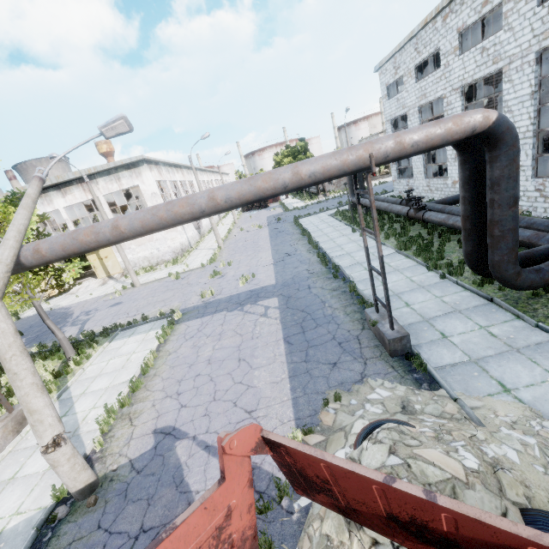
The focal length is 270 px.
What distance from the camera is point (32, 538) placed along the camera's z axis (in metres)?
5.41

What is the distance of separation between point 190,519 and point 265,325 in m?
8.62

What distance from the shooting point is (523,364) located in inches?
239

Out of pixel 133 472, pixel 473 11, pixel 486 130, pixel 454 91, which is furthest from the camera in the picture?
pixel 454 91

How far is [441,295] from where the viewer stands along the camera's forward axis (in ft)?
30.8

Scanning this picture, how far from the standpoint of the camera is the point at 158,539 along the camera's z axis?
2045 mm

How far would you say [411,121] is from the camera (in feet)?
69.2

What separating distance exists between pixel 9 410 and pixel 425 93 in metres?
27.0

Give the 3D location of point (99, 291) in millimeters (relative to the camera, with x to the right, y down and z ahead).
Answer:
(-16038, 1537, 25219)

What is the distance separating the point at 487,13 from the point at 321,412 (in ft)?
62.6

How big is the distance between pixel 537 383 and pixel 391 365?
9.07ft

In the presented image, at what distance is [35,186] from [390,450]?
9.65 metres

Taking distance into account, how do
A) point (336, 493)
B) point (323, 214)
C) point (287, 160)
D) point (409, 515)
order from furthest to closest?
point (287, 160) > point (323, 214) > point (336, 493) > point (409, 515)

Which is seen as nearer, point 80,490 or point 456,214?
point 80,490

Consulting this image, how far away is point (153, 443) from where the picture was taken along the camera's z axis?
6.92 m

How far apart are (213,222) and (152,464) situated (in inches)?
894

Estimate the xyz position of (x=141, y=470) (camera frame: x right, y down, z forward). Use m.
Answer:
(-3.05, 4.48, 6.27)

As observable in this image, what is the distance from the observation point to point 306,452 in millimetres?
2580

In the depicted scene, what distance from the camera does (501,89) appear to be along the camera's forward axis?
80.1 feet

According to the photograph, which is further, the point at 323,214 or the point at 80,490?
the point at 323,214

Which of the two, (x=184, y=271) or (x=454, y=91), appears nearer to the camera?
(x=454, y=91)

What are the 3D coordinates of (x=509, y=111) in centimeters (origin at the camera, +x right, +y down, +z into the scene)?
(1124, -776, 1310)

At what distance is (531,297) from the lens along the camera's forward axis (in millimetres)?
8023
